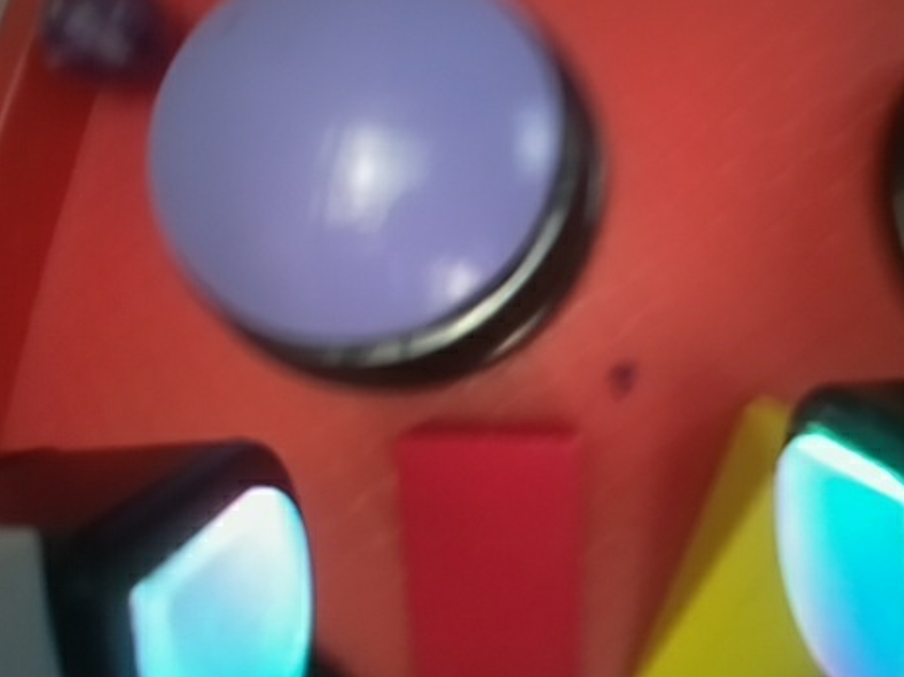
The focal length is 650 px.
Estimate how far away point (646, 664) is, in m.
0.117
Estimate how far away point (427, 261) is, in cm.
10.3
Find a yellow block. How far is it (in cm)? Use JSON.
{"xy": [728, 650], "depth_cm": 11.1}
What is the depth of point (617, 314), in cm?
13.5
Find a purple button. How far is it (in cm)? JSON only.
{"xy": [359, 118], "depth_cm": 10.3}
